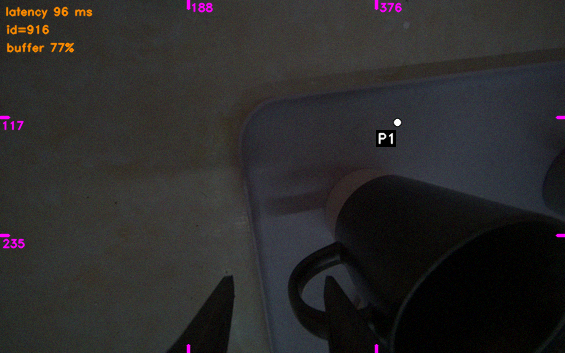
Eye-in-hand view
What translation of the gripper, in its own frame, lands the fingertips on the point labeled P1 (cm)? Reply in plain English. Looks like 10.1 cm to the right, 4.9 cm up and 10.2 cm forward.
